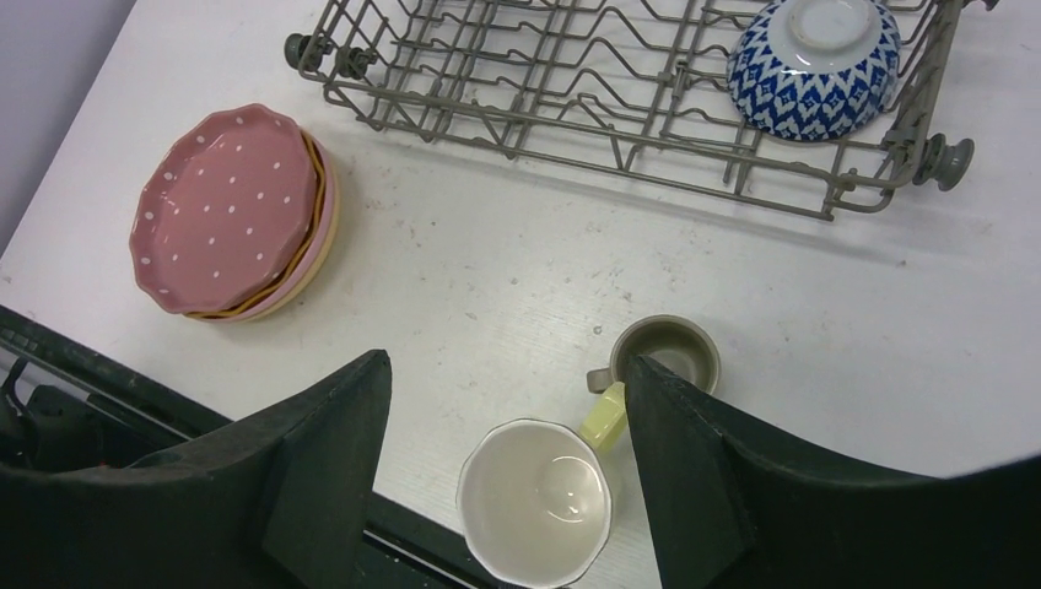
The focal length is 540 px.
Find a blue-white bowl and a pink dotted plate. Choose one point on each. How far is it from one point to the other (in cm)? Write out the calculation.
Blue-white bowl: pixel (814, 58), depth ≈ 35.0 cm
Pink dotted plate: pixel (226, 207), depth ≈ 47.6 cm
Offset across the image ≈ 46.5 cm
Depth offset = 47.6 − 35.0 = 12.6 cm
Distance = √(offset across the image² + depth offset²) = √(46.5² + 12.6²) = 48.2 cm
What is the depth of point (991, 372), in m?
0.327
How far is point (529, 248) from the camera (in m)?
0.436
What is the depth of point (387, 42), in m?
0.531
